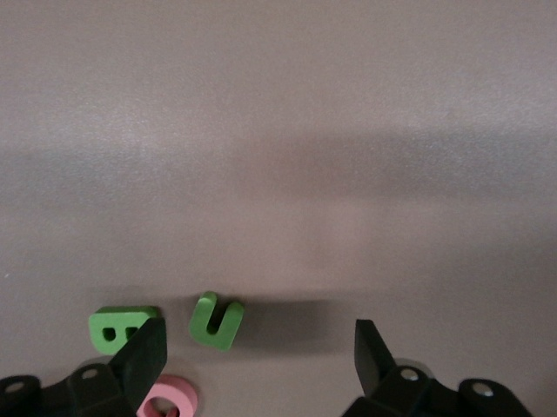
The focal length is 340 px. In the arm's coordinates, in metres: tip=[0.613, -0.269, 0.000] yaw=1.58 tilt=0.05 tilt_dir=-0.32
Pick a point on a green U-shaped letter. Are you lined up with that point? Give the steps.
Green U-shaped letter: at (218, 319)
Spot straight below the gripper: (261, 331)
Offset right in the picture ≈ -0.022 m
Offset up in the picture ≈ 0.007 m
Picture right, in the arm's axes = (cos(yaw), sin(yaw)) = (cos(1.58), sin(1.58)) = (-0.009, 1.000)
Picture up, in the arm's axes = (-sin(yaw), cos(yaw)) = (-1.000, -0.009)
Move = offset right × picture right + offset up × picture up = -0.022 × (-0.009, 1.000) + 0.007 × (-1.000, -0.009) = (-0.007, -0.022) m
Target = tip + move = (0.613, -0.269) + (-0.007, -0.022) = (0.606, -0.291) m
Distance to move = √((-0.007)² + (-0.022)²) = 0.023 m
Lined up (within 0.02 m)? 0.023 ≥ 0.02, so no
